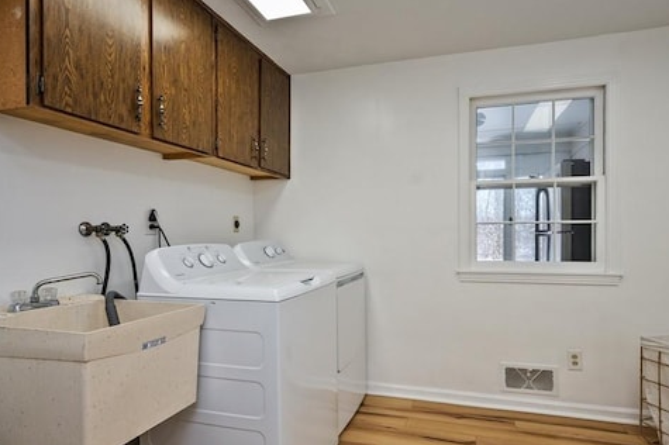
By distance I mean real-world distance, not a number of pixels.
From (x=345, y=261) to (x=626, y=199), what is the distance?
1.77 m

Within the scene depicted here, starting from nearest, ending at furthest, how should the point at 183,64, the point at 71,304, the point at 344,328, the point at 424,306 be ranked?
the point at 71,304 → the point at 183,64 → the point at 344,328 → the point at 424,306

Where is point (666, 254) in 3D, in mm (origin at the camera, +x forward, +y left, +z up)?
(2134, -1927, -186)

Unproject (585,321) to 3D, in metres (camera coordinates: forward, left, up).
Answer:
(2.24, -1.53, -0.61)

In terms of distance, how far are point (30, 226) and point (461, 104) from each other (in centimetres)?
235

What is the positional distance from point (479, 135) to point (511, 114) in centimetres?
24

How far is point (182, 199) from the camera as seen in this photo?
7.37ft

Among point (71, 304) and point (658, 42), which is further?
point (658, 42)

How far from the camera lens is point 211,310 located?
150 centimetres

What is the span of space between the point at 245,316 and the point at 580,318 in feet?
6.62

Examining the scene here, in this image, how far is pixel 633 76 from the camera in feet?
7.27

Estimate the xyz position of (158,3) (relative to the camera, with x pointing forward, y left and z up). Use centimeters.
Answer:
(168, 73, 91)

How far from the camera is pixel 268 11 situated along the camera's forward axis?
2024 mm

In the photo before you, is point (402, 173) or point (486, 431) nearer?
point (486, 431)

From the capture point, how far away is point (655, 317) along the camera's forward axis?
2.14 metres

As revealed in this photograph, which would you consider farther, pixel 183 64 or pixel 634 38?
pixel 634 38

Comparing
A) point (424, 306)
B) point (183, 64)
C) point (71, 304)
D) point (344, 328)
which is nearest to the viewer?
point (71, 304)

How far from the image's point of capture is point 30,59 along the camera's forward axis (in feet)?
3.96

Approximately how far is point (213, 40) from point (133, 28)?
53cm

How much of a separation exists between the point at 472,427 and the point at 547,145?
181 centimetres

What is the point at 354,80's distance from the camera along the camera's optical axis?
9.04 feet

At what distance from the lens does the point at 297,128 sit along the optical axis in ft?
9.47

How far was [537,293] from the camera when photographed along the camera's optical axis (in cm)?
233
